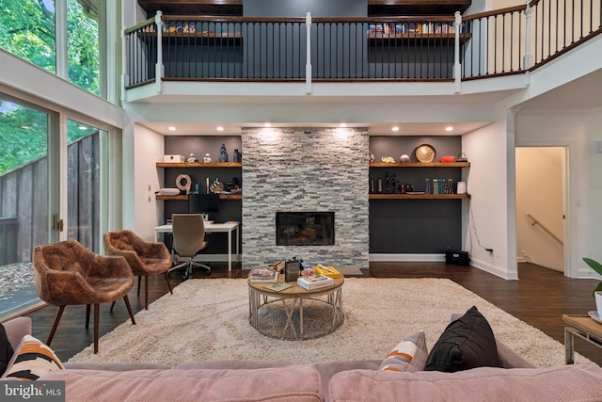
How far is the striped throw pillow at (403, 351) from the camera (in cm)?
98.5
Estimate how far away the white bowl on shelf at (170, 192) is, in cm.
512.5
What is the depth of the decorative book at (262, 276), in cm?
277.5
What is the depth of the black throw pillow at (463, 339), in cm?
89.6
